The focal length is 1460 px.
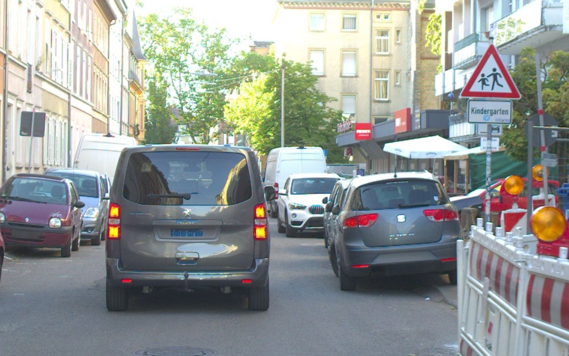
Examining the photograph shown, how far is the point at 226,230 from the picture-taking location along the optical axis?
1566 cm

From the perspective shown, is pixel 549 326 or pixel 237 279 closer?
pixel 549 326

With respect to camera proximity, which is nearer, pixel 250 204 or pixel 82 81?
pixel 250 204

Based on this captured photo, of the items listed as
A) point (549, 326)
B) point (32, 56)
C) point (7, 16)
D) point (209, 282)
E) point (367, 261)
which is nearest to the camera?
point (549, 326)

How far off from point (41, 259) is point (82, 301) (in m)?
8.23

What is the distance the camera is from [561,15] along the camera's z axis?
4215 cm

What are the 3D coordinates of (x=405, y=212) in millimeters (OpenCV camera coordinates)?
(1604, 461, 19431)

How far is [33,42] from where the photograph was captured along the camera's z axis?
4839cm

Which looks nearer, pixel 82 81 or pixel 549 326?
pixel 549 326

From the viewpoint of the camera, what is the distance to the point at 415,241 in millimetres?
19352

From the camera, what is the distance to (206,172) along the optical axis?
15.8 meters

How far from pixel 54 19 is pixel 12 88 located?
11023mm

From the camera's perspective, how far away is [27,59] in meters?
45.5

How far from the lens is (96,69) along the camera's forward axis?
72.6 m

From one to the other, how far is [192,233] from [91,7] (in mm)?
55007

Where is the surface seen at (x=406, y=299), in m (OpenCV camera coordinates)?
(1.59, 1.58, 19.06)

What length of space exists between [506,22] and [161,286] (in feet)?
116

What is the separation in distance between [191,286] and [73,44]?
45.6 meters

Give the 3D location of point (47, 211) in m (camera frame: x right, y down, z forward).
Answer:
(-4.26, 0.60, 26.20)

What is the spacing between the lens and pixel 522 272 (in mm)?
9173

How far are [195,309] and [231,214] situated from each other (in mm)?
1799

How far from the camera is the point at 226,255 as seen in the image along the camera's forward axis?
15657mm

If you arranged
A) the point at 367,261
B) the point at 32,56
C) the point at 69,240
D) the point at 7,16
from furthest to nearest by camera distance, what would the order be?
the point at 32,56 → the point at 7,16 → the point at 69,240 → the point at 367,261
